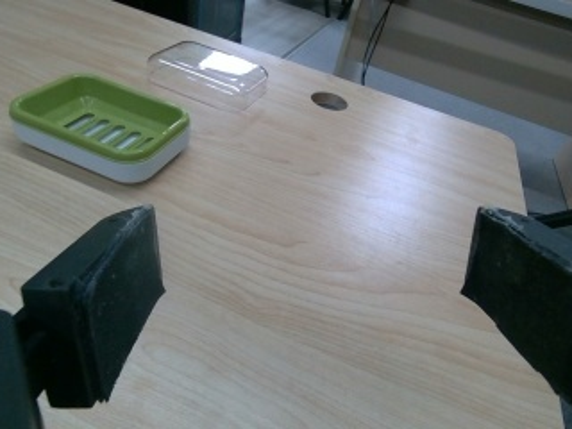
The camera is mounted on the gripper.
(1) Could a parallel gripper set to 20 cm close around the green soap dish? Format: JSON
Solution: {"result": true}
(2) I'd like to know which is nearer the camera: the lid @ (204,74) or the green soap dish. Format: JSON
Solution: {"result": "green soap dish"}
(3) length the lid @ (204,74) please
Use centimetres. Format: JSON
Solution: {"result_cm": 13.3}
